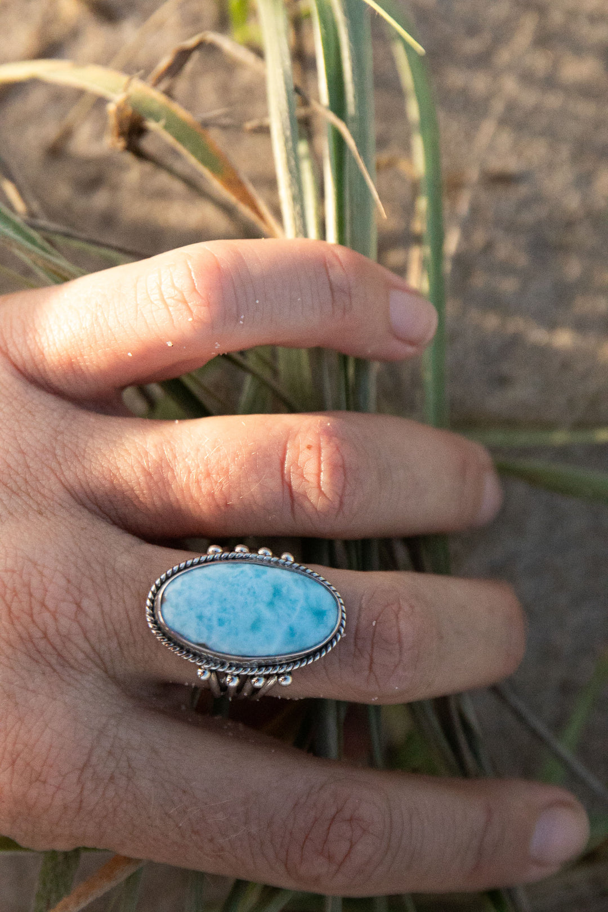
Query: Which is closer to the camera if you compare the ring located at (244, 617) and the dry grass blade located at (259, 67)?
Result: ring
Query: Looking at the picture, what's the actual width of the twisted rope silver border in millimeters? Number only.
Result: 17
Query: Do you know how wide the ring located at (244, 617) is in millimeters? Number only.
Result: 21
Query: For a two-finger grasp, how wide is the sterling silver setting located at (239, 667) in millimeters? Number only.
Result: 22
